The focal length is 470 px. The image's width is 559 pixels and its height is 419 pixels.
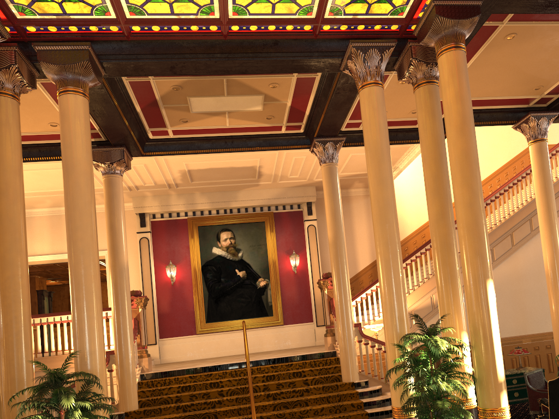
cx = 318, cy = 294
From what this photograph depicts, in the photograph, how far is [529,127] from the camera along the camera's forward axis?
9689 mm

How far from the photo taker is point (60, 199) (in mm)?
12991

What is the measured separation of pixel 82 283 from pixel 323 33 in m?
4.63

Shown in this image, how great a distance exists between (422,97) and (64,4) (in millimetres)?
4649

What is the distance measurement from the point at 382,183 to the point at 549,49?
13.2ft

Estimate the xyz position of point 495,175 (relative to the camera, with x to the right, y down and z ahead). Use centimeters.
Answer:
(597, -399, 1596)

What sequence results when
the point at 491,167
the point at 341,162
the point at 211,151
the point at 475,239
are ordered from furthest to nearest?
the point at 491,167 → the point at 341,162 → the point at 211,151 → the point at 475,239

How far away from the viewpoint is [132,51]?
20.7 feet

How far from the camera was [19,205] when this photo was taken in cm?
580

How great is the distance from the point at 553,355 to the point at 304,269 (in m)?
7.18

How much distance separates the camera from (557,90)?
9.33 metres

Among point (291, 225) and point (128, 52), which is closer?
point (128, 52)

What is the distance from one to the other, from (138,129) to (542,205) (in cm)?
805

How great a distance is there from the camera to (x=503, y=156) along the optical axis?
16089 mm

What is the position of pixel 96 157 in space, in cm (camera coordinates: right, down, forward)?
(-414, -254, 886)

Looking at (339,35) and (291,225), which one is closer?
(339,35)

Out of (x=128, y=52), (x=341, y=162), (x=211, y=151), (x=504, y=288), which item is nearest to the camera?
(x=128, y=52)

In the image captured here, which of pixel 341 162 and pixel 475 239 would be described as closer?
pixel 475 239

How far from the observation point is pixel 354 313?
1091cm

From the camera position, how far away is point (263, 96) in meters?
8.26

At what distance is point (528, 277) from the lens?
11.7 metres

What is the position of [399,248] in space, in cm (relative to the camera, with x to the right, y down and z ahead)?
(112, -62, 648)

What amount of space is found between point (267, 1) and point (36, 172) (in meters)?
7.69
